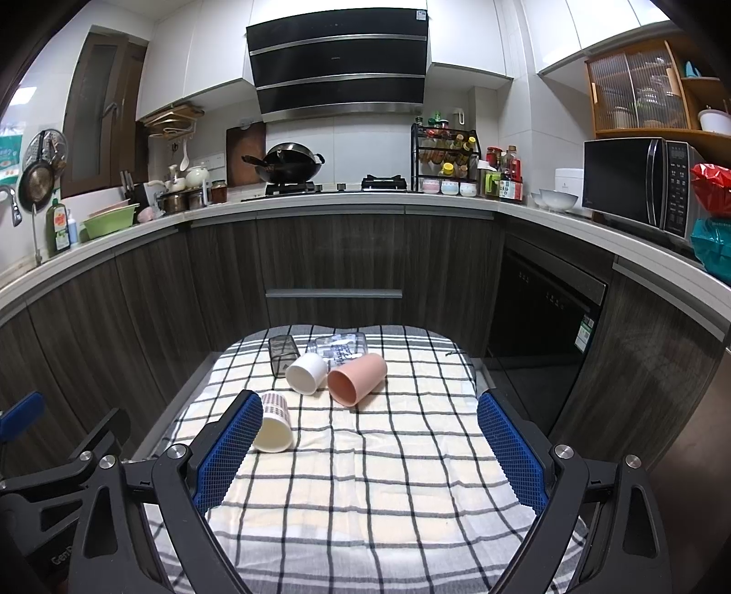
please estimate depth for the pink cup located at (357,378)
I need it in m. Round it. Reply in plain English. It's roughly 0.47 metres from the lens.
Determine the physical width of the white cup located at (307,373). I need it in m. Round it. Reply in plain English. Probably around 0.09 metres.
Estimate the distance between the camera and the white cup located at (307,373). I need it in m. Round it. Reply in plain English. About 0.50 metres.
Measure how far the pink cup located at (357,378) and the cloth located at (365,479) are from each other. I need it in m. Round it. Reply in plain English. Close to 0.18 metres.
